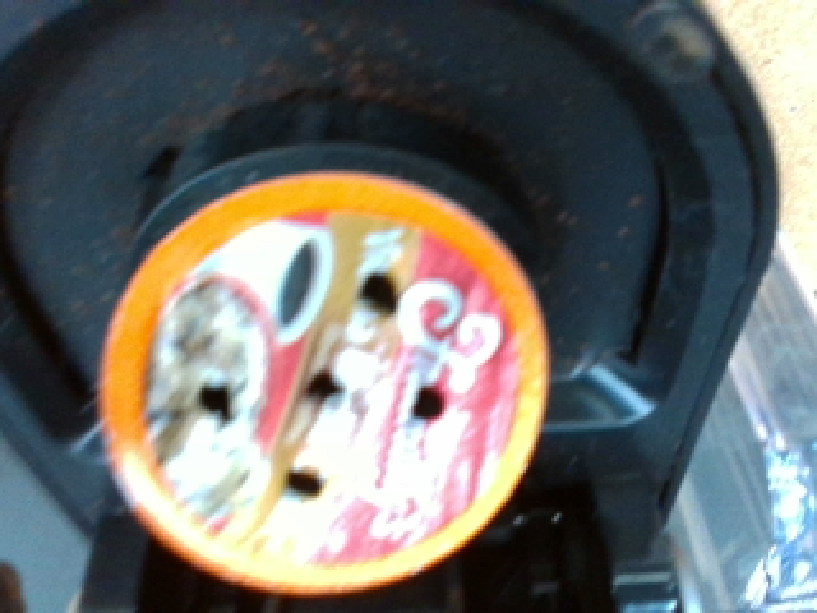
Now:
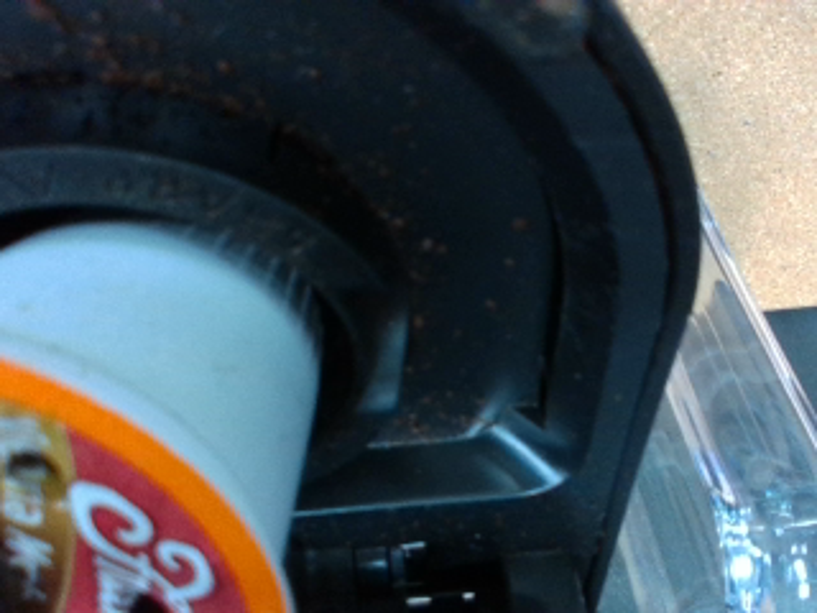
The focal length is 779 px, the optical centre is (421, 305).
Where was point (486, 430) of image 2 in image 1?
[586, 371]
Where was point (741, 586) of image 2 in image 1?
[787, 524]
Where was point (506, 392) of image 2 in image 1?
[606, 338]
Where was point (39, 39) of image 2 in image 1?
[314, 65]
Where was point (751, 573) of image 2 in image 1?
[797, 512]
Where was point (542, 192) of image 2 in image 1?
[656, 178]
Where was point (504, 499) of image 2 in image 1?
[599, 427]
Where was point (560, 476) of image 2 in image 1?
[647, 407]
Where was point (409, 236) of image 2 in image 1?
[549, 210]
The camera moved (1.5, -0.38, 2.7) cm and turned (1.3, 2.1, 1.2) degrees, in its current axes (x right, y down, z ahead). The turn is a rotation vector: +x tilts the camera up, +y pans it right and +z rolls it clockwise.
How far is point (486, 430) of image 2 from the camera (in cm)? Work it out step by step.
In image 1: (586, 371)
Lens distortion: small
With the camera's turn undone = (586, 371) rotated by (-1.3, -2.1, -1.2) degrees = (558, 385)
Disparity in x = 558 - 486 = 72 px
Pixels from centre = 558 - 421 = 137 px
Depth = (focal length × move right - pixels from centre × move ahead) / disparity = (779 × 1.5 - 137 × 2.7) / 72 = (1168.5 - 369.9) / 72 = 798.6 / 72 = 11.1 cm
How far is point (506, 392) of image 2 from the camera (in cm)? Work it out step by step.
In image 1: (606, 338)
Lens distortion: small
With the camera's turn undone = (606, 338) rotated by (-1.3, -2.1, -1.2) degrees = (577, 352)
Disparity in x = 577 - 506 = 71 px
Pixels from centre = 577 - 421 = 156 px
Depth = (focal length × move right - pixels from centre × move ahead) / disparity = (779 × 1.5 - 156 × 2.7) / 71 = (1168.5 - 421.2) / 71 = 747.3 / 71 = 10.5 cm
